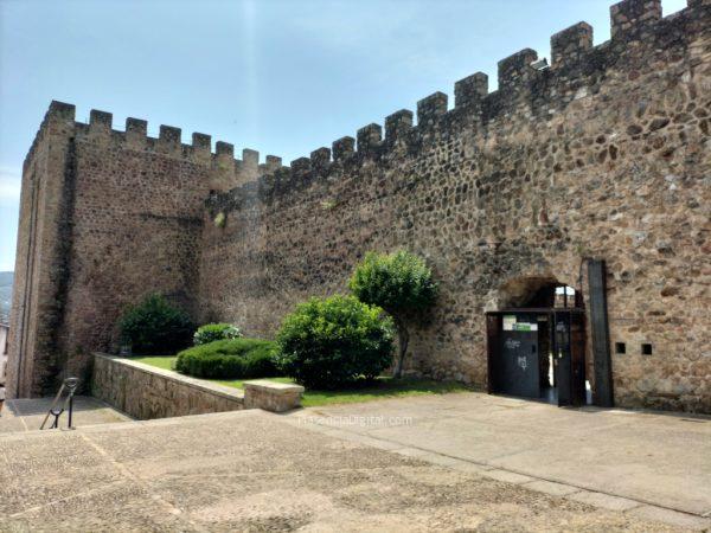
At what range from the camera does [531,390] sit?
32.0 ft

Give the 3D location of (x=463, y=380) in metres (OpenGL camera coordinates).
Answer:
(2.29, -2.42, -11.07)

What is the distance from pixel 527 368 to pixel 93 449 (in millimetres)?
7388

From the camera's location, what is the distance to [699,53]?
775cm

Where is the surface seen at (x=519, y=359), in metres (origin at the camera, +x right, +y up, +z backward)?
(3.13, -1.78, -10.00)

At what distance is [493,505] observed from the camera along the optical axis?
12.4ft

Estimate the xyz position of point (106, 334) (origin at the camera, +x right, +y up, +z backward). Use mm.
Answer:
(-9776, -2670, -20531)

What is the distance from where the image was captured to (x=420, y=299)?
11.7 metres

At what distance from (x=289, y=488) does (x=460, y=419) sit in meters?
3.68

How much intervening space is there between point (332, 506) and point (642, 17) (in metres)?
8.79

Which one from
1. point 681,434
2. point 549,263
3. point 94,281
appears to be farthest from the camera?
point 94,281

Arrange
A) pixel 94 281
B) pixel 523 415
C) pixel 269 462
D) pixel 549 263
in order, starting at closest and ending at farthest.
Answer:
pixel 269 462
pixel 523 415
pixel 549 263
pixel 94 281

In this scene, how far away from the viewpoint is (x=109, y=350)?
20453 mm

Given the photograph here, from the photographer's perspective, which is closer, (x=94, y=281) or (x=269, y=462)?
(x=269, y=462)

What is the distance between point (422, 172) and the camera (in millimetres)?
12734

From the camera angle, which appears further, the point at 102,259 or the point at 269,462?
the point at 102,259

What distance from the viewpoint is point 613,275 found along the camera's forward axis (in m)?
8.55

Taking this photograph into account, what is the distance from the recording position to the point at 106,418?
14297 millimetres

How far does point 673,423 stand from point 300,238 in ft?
40.0

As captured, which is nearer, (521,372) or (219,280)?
(521,372)

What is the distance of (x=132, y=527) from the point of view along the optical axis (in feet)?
11.2

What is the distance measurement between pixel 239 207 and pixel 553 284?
43.0 feet

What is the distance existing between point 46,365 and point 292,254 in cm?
1035
